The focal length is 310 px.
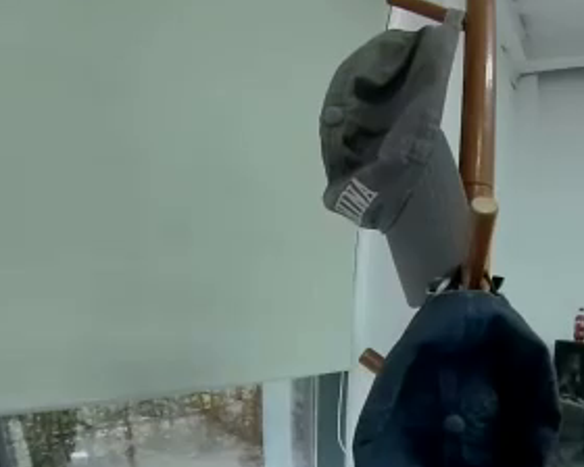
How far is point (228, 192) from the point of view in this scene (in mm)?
744

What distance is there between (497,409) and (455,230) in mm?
139

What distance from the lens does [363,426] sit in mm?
166

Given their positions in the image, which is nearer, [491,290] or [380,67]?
[491,290]

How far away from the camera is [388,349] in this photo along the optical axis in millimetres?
852

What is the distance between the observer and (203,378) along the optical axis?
25.27 inches

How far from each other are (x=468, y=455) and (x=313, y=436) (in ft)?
3.377

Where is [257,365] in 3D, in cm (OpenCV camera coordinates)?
(-9.4, 29.7, 72.1)

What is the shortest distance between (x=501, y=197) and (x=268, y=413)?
153.8 centimetres

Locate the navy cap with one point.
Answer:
(457, 392)

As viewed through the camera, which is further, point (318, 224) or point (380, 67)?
point (318, 224)

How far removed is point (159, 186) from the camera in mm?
656

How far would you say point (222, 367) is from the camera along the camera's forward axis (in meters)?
0.669

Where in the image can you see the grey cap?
(395,155)

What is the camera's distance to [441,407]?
0.156 m

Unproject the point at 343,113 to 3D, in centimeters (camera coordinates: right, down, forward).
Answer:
(4.1, -11.1, 29.9)

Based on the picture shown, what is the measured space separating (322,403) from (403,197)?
0.961 metres

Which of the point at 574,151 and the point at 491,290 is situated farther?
the point at 574,151

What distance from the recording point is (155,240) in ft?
2.094
